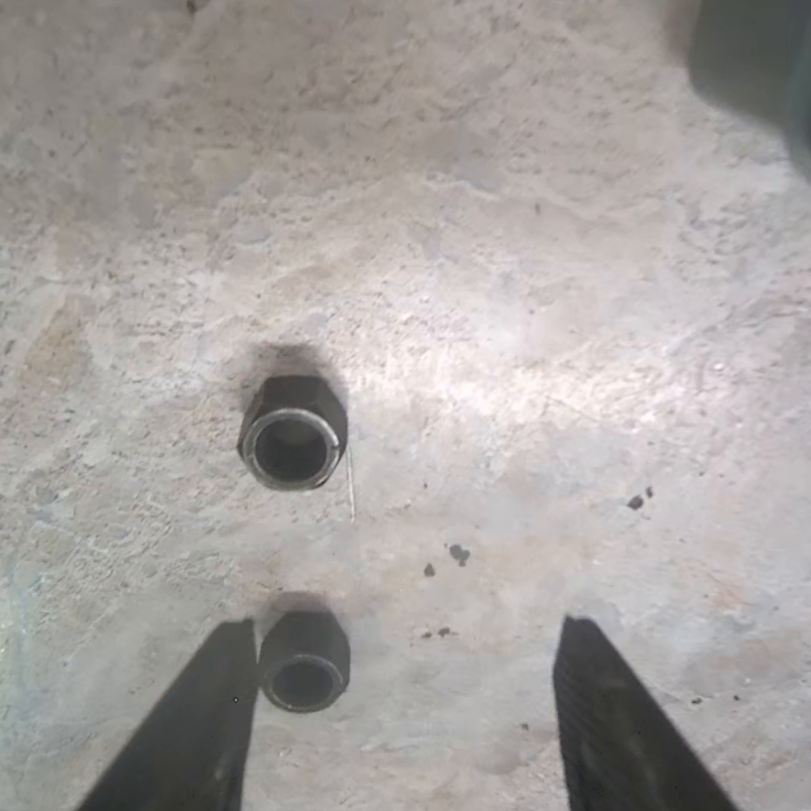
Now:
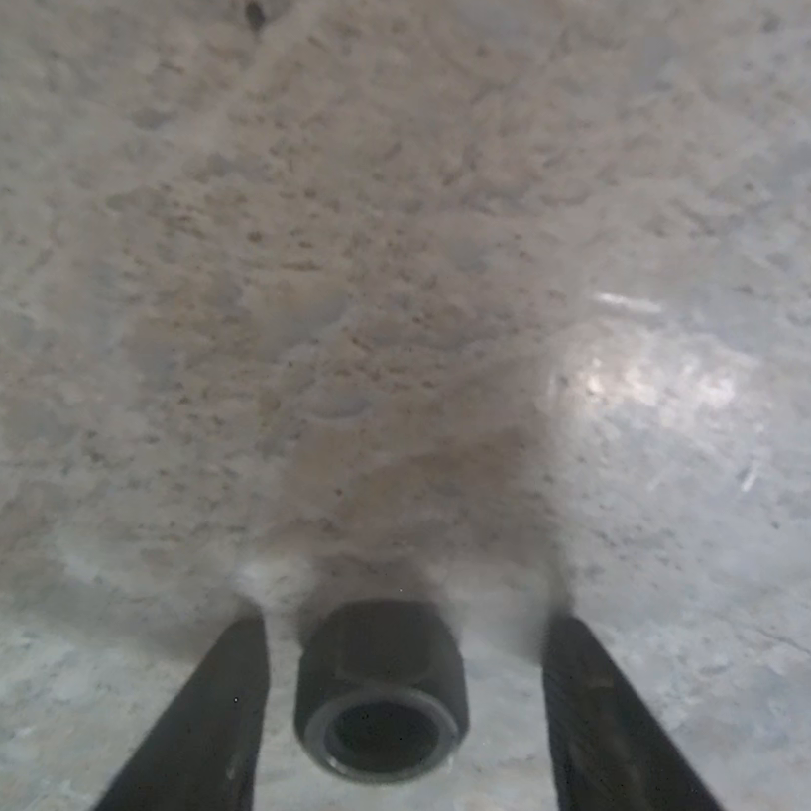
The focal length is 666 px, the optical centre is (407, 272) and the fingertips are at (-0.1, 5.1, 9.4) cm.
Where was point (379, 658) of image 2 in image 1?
[284, 394]
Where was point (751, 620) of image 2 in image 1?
[532, 385]
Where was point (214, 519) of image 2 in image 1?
[184, 318]
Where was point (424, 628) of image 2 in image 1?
[317, 386]
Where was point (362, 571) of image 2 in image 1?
[278, 354]
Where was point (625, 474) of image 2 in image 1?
[431, 277]
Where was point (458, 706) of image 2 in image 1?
[337, 430]
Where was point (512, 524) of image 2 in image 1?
[367, 316]
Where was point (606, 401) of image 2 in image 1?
[411, 227]
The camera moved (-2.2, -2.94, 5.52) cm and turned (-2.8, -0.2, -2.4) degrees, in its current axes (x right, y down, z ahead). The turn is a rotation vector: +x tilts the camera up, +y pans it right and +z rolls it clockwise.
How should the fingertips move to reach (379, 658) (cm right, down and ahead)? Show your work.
Match in image 1: (284, 394)
Lens distortion: small
With the camera's turn undone = (284, 394) rotated by (2.8, 0.2, 2.4) degrees = (283, 355)
Disparity in y = 355 − 658 = -303 px
Pixels from centre = 355 − 272 = 83 px
Depth = (focal length × move down − pixels from centre × move ahead) / disparity = (666 × (-2.94) − 83 × 5.52) / (-303) = (-1958.04 − 458.16) / (-303) = -2416.2 / (-303) = 8.0 cm
Right of the camera ≈ -0.3 cm
Down from the camera ≈ 4.3 cm
Offset = (right, down, depth) − fingertips = (-0.3, 4.3, 8.0) − (-0.1, 5.1, 9.4) = (-0.2, -0.8, -1.4) cm
Would the fingertips close on that exact spot? maybe
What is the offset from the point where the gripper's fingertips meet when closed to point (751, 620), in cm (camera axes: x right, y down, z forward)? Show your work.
Match in image 1: (532, 385)
Lens distortion: small
With the camera's turn undone = (532, 385) rotated by (2.8, 0.2, 2.4) degrees = (529, 357)
Disparity in y = 357 − 620 = -263 px
Pixels from centre = 357 − 272 = 85 px
Depth = (focal length × move down − pixels from centre × move ahead) / disparity = (666 × (-2.94) − 85 × 5.52) / (-263) = (-1958.04 − 469.2) / (-263) = -2427.24 / (-263) = 9.2 cm
Right of the camera ≈ 4.8 cm
Down from the camera ≈ 4.5 cm
Offset = (right, down, depth) − fingertips = (4.8, 4.5, 9.2) − (-0.1, 5.1, 9.4) = (4.9, -0.6, -0.2) cm
Would the fingertips close on that exact spot? maybe
